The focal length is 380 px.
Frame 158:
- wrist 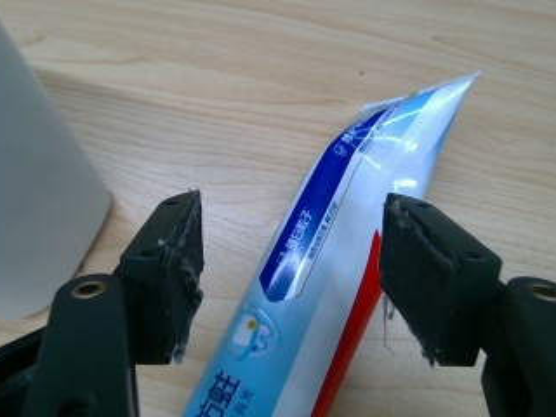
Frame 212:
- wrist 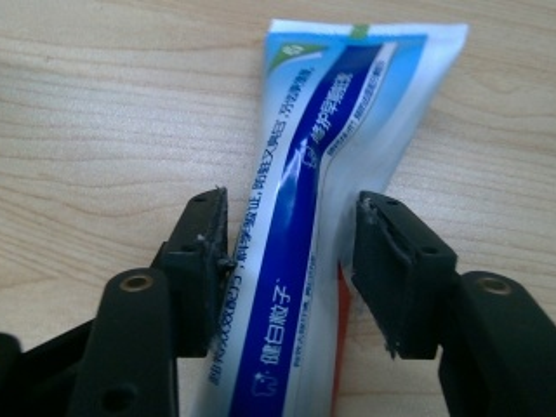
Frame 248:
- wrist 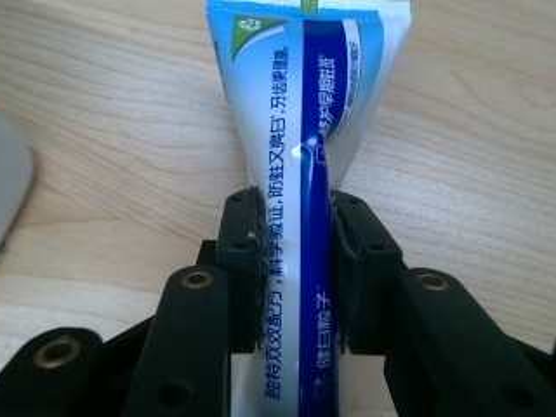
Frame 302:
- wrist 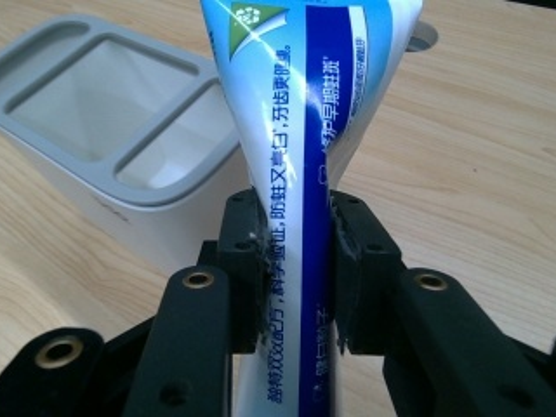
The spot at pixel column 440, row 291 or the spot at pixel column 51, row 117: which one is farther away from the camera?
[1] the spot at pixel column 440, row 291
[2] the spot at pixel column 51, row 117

2

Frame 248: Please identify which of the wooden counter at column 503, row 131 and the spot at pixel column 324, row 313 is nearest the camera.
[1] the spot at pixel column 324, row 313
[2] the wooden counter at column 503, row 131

1

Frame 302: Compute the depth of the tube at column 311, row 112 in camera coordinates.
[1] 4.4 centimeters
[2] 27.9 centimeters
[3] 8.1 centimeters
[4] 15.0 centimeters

3

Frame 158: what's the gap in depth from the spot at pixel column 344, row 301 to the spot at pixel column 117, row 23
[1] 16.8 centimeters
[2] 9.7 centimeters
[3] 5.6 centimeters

2

